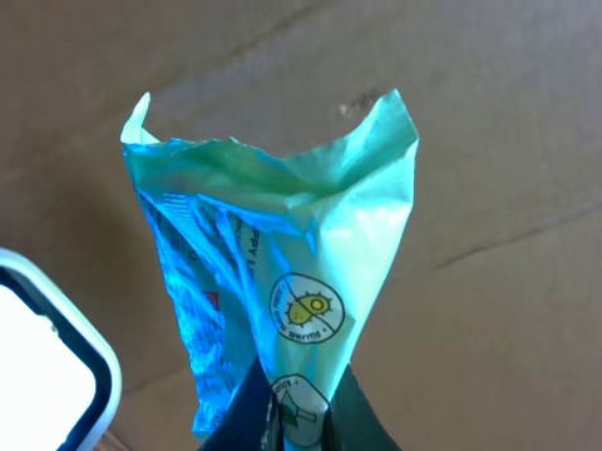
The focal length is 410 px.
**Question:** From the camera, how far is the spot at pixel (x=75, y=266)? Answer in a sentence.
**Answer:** The distance from the camera to the spot at pixel (x=75, y=266) is 225 millimetres.

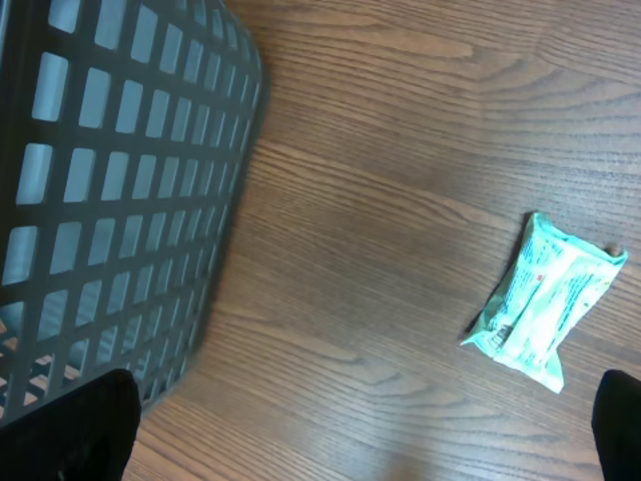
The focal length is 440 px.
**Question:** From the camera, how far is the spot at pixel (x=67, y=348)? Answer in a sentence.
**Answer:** The distance from the camera to the spot at pixel (x=67, y=348) is 245 millimetres.

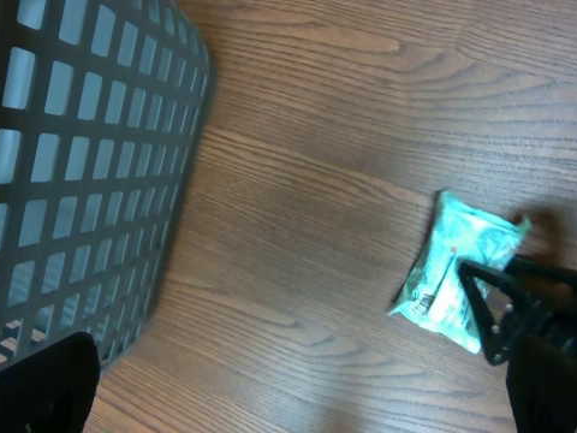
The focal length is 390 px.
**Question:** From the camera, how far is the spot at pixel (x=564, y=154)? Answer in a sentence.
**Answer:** The distance from the camera to the spot at pixel (x=564, y=154) is 325 millimetres.

